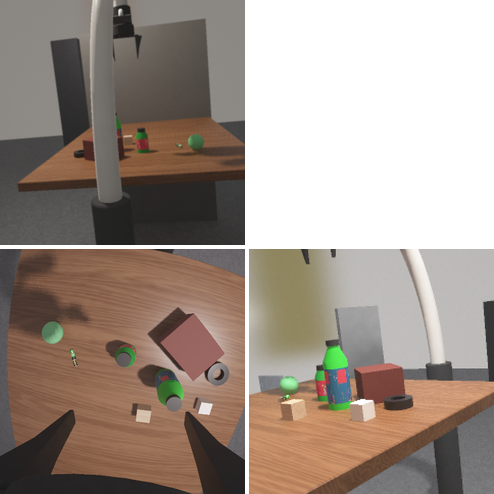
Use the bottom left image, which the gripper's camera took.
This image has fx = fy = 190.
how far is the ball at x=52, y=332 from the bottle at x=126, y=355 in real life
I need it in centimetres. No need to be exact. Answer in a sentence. The distance is about 19 centimeters.
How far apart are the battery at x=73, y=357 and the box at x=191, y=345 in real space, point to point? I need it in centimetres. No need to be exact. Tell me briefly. Somewhere around 29 centimeters.
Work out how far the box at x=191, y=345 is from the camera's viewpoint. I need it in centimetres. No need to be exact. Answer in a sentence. I'd say 37 centimeters.
